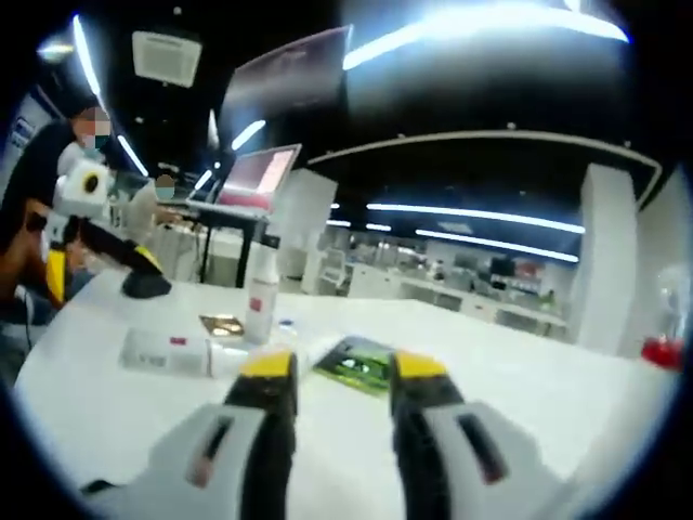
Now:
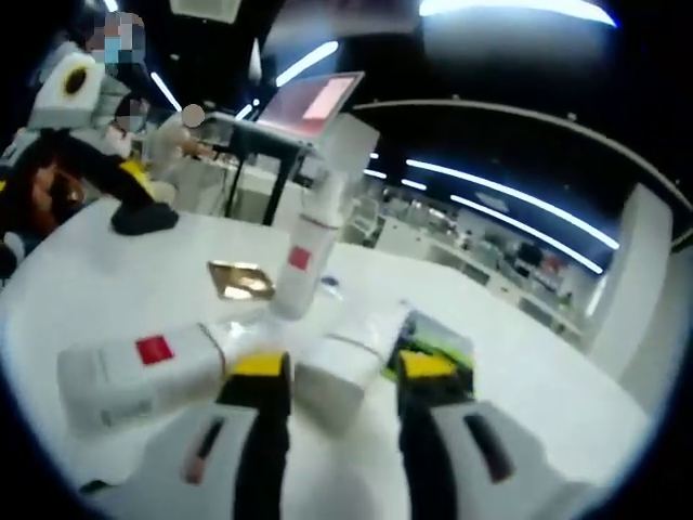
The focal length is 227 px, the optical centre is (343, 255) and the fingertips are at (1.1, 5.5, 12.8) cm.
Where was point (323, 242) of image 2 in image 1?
[268, 293]
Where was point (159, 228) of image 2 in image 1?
[160, 292]
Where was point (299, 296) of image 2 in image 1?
[258, 328]
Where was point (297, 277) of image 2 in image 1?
[255, 317]
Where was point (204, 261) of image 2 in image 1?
[196, 315]
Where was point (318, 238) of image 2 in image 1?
[265, 292]
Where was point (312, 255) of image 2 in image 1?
[262, 302]
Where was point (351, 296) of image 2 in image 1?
[305, 331]
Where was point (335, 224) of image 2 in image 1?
[275, 281]
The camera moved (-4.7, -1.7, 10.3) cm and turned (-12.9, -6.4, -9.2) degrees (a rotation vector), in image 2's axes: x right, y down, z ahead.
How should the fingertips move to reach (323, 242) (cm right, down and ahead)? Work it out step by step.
In image 1: (268, 293)
Lens distortion: too large to triangulate
Depth ≈ 16.8 cm
Right of the camera = (x − centre x) × depth ÷ focal length = (323 − 343) × 16.8 ÷ 227 = -1.5 cm
Down from the camera = (y − centre y) × depth ÷ focal length = (242 − 255) × 16.8 ÷ 227 = -1.0 cm
From the fingertips = (right, down, depth) − fingertips = (-1.5, -1.0, 16.8) − (1.1, 5.5, 12.8) = (-2.6, -6.5, 4.0) cm
Between the fingers? no
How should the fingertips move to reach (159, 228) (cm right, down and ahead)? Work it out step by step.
In image 1: (160, 292)
Lens distortion: too large to triangulate
Depth ≈ 20.7 cm
Right of the camera ≈ -22.3 cm
Down from the camera ≈ -3.4 cm
From the fingertips = (right, down, depth) − fingertips = (-22.3, -3.4, 20.7) − (1.1, 5.5, 12.8) = (-23.4, -8.9, 7.9) cm
Between the fingers? no
